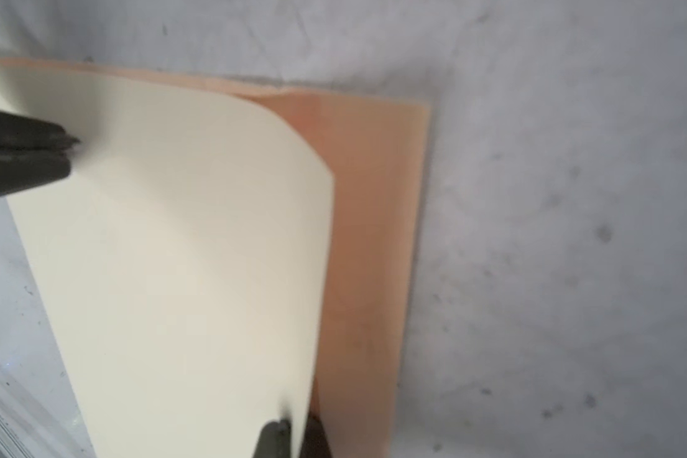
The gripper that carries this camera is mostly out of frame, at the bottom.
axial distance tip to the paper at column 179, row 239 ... 14 mm
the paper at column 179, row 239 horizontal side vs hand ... Left
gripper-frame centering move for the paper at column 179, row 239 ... Left: 25 mm; up: 43 mm
